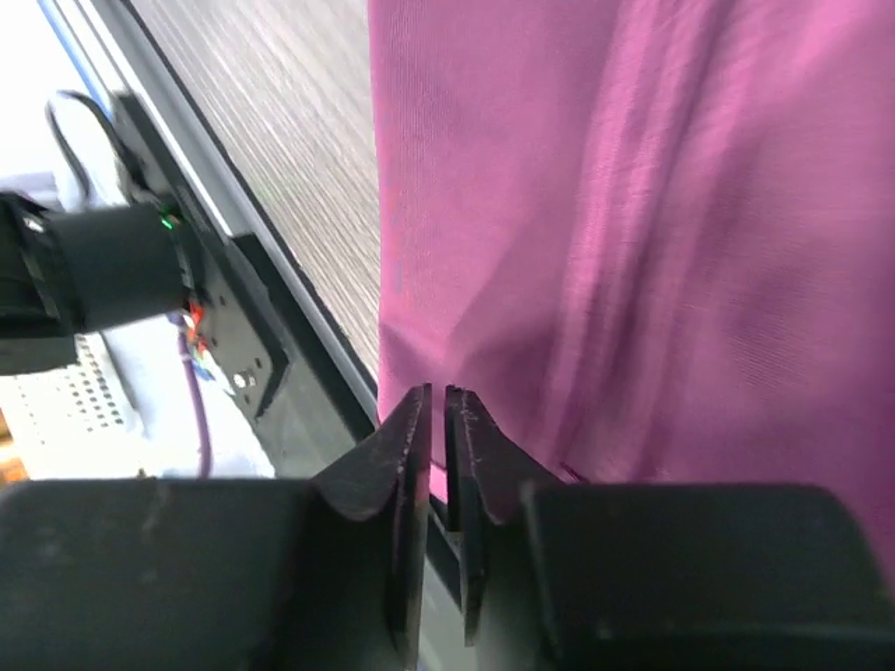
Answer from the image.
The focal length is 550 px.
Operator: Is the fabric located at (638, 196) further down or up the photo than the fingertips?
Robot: Up
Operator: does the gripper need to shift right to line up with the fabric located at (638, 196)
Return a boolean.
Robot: True
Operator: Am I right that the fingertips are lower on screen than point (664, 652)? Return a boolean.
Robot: False
